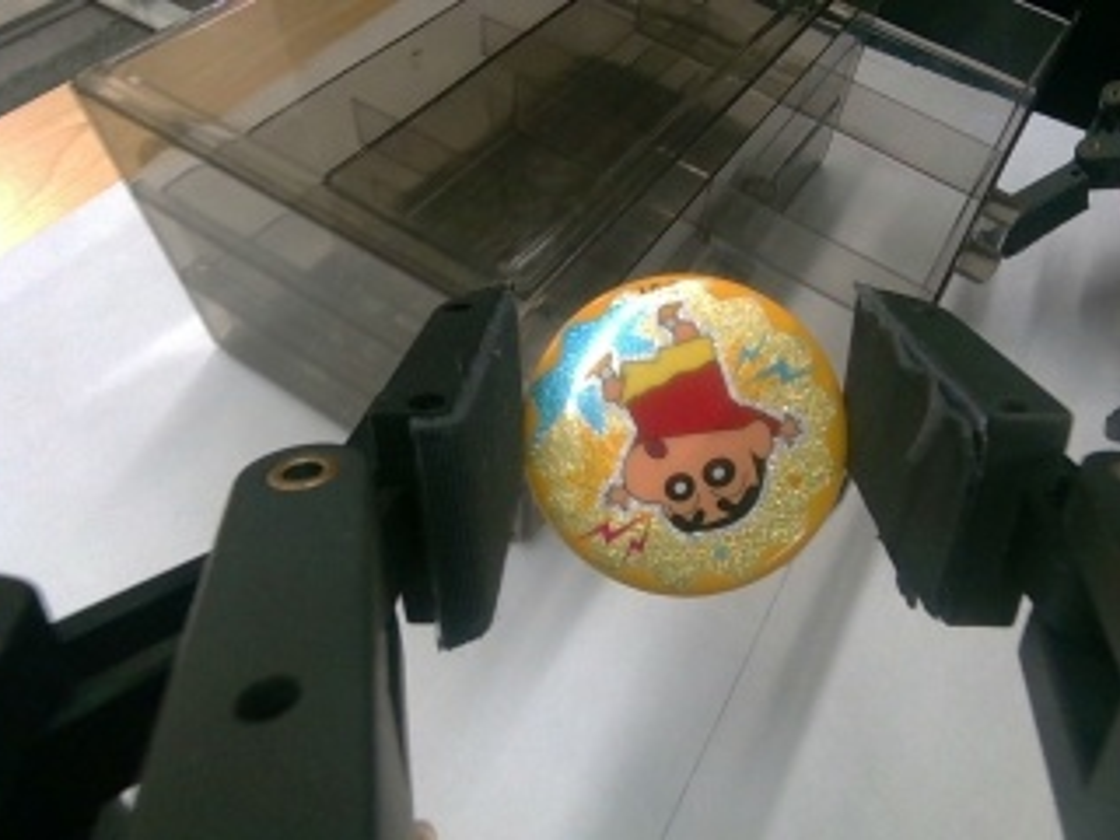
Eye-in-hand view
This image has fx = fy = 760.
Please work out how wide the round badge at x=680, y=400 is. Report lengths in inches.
1.6
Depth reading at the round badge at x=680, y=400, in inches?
3.7
